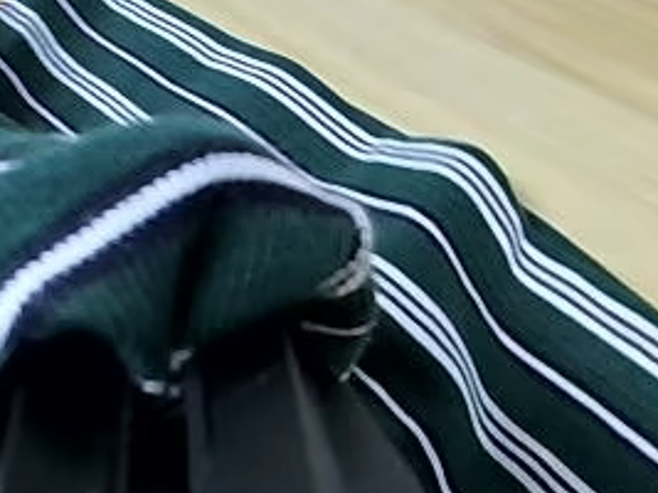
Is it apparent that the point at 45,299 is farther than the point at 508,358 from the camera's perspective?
No

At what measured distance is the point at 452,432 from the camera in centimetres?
15.9

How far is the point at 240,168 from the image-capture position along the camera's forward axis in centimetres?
6.8

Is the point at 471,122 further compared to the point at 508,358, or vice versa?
the point at 471,122

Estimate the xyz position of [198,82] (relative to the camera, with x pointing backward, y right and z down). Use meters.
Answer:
(-0.239, -0.042, -0.054)

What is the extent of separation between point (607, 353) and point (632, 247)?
31 millimetres

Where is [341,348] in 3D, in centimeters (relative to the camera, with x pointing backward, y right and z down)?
(-8.0, 0.1, 1.0)

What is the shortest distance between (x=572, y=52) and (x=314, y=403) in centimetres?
19.2

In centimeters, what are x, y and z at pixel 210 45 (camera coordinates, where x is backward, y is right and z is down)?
(-24.8, -4.0, -6.9)

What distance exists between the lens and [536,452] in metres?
0.159

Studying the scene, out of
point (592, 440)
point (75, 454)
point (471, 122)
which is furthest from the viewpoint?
point (471, 122)

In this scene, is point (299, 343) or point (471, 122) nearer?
point (299, 343)

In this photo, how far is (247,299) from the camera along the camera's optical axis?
0.069 meters

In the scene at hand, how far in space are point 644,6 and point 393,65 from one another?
73mm

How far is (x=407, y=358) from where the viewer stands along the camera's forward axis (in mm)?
166

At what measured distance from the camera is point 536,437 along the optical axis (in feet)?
0.527

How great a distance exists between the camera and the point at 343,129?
223 millimetres

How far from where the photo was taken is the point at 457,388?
0.164 meters

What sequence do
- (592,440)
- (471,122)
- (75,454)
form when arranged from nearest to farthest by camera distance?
(75,454) → (592,440) → (471,122)

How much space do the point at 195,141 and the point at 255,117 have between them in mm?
163

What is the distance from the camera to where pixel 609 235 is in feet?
0.646

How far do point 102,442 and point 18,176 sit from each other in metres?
0.025

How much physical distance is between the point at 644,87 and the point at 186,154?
18.5cm
